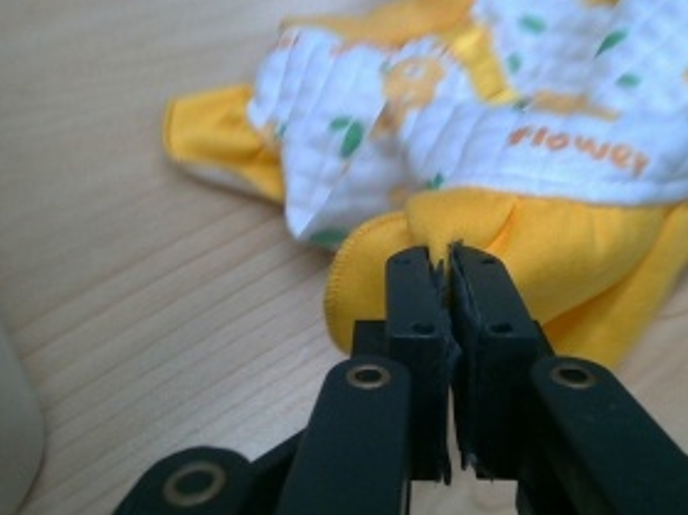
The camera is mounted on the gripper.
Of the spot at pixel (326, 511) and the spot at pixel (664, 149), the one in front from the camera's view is the spot at pixel (326, 511).
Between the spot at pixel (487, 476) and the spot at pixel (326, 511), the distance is 4 cm.
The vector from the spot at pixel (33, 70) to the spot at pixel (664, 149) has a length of 25 cm.
